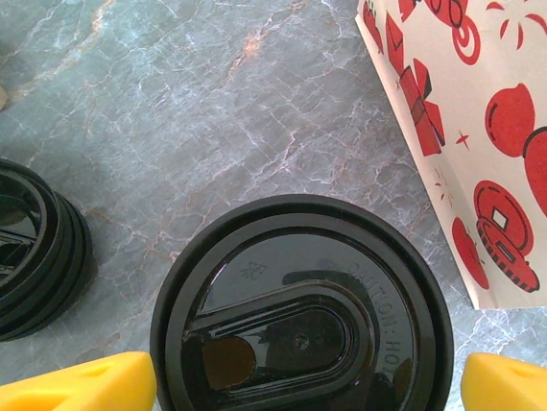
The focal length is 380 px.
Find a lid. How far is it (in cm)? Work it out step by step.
Position in the image: (301, 331)
Endpoints: (151, 329), (449, 327)
Span in pixels = √((449 − 151)² + (329 − 327)²) = 298 px
Real span ≈ 8.6 cm
Depth = focal length × real span ÷ span in pixels = 380 × 8.6 ÷ 298 = 11.0 cm
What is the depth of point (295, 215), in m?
0.109
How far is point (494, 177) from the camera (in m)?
0.147
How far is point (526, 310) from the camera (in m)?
0.217
